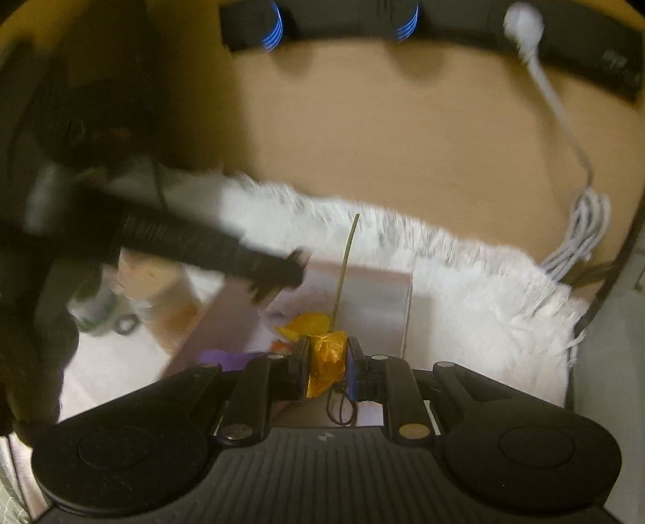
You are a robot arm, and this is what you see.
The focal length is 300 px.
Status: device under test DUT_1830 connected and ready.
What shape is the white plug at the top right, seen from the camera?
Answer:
Rounded
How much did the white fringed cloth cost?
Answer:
Can't tell from the photo
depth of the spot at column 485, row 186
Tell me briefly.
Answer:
Around 28.2 cm.
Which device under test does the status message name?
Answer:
DUT_1830
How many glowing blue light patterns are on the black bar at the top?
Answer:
There are two glowing blue light patterns.
